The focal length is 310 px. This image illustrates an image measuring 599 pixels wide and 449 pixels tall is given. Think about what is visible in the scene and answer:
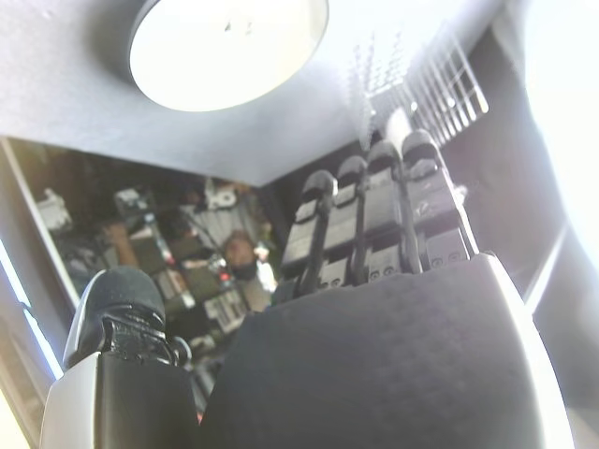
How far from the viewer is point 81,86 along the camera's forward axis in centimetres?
26.9

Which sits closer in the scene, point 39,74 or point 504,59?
point 39,74

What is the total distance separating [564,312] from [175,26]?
0.836m

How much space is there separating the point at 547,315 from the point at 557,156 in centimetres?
34.4

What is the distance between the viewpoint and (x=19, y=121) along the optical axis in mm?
273

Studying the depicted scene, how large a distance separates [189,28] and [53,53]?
104mm

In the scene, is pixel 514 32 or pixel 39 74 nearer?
pixel 39 74

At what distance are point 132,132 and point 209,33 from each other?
0.172 metres

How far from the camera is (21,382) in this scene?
1.352ft

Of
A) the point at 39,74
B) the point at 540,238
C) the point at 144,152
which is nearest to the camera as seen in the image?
the point at 39,74

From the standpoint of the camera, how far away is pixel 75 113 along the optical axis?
0.981 ft

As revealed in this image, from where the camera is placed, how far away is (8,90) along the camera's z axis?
0.775 feet

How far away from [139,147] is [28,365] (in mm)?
348

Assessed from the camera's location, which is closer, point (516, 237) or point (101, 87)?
point (101, 87)

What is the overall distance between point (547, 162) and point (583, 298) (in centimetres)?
29.5

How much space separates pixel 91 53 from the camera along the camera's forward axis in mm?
241

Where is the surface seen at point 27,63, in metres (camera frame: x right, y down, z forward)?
(-0.218, -0.131, 0.222)

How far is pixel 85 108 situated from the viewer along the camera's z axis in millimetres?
299

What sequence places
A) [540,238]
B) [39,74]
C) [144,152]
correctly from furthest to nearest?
[540,238] → [144,152] → [39,74]

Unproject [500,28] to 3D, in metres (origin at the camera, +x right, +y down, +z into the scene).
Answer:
(0.326, -0.381, 0.550)

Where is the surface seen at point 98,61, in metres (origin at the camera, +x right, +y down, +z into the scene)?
(-0.184, -0.148, 0.252)

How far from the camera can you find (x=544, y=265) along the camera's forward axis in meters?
0.656

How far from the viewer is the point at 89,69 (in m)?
0.256
